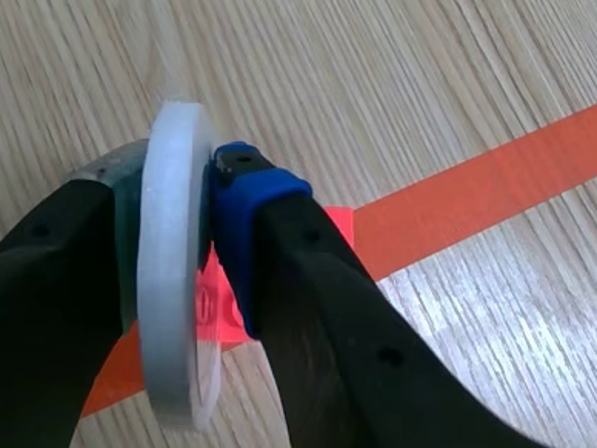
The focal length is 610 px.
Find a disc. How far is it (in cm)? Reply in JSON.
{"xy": [182, 365], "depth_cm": 9.3}
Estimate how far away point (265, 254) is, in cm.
9.9
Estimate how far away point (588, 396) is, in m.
0.17
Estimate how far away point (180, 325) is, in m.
0.09
